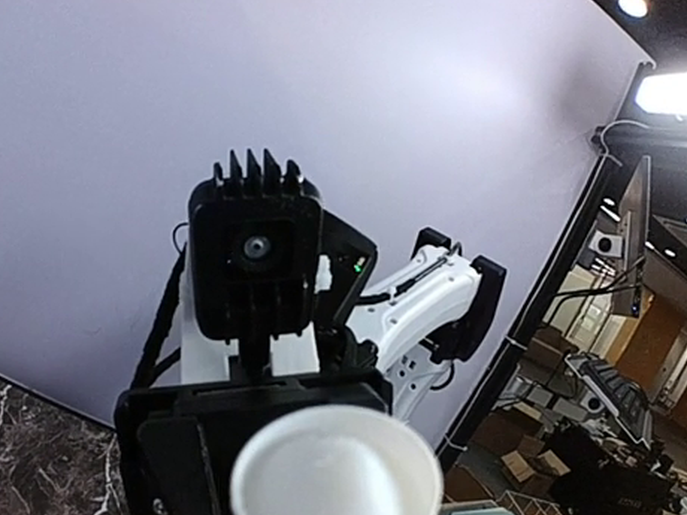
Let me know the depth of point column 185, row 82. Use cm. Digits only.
64.6
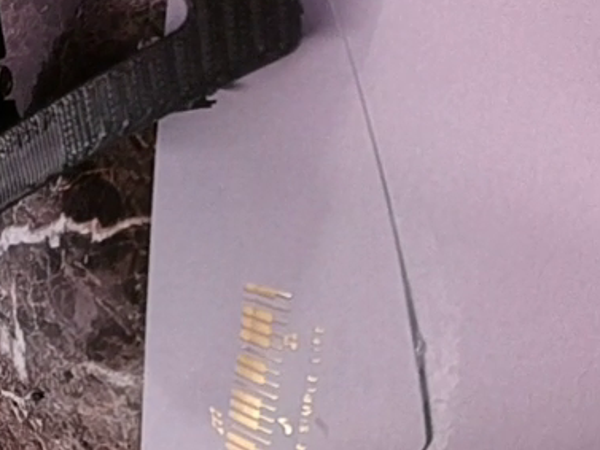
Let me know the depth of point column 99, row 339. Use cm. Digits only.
11.3
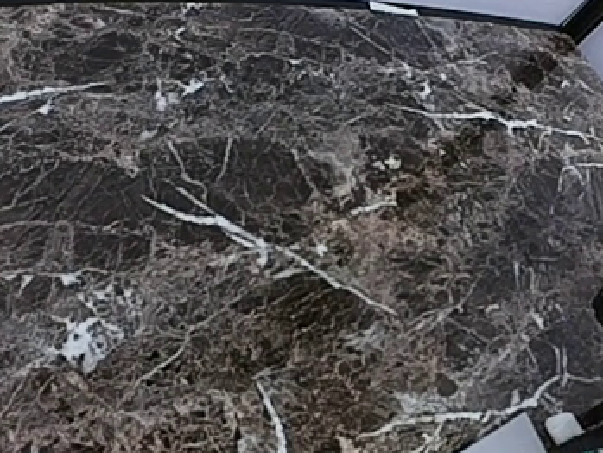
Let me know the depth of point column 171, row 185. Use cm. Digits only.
35.0
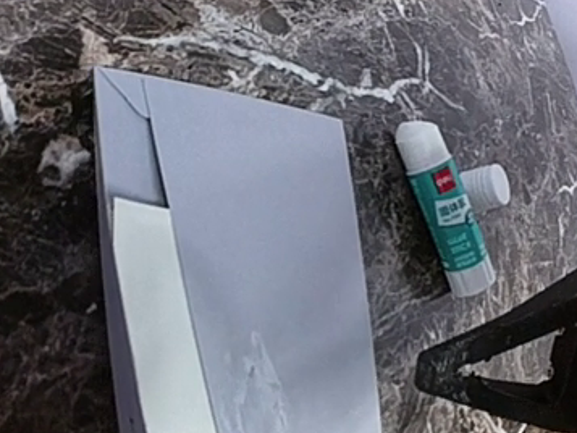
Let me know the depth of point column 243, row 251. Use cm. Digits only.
17.9
